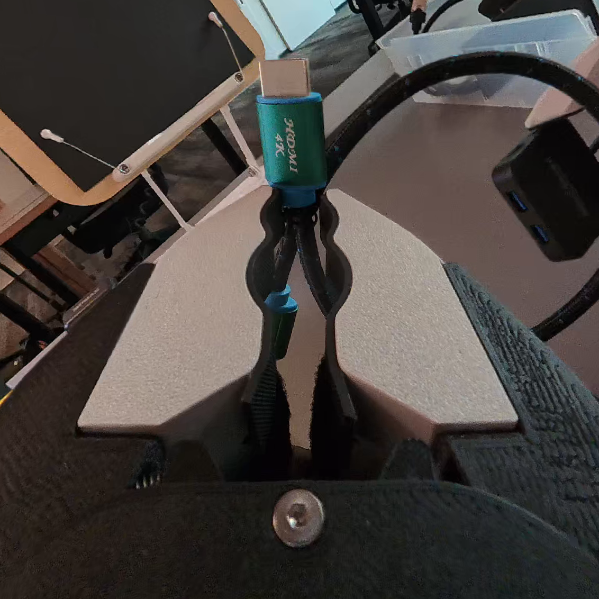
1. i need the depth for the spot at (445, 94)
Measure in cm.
50.1 centimetres
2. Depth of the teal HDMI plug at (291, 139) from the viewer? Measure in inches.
4.5 inches
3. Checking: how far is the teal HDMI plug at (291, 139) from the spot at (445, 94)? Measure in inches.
19.0 inches
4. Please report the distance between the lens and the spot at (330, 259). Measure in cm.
10.4 centimetres
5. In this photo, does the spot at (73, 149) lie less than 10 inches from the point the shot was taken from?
no
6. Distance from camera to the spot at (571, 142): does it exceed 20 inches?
no
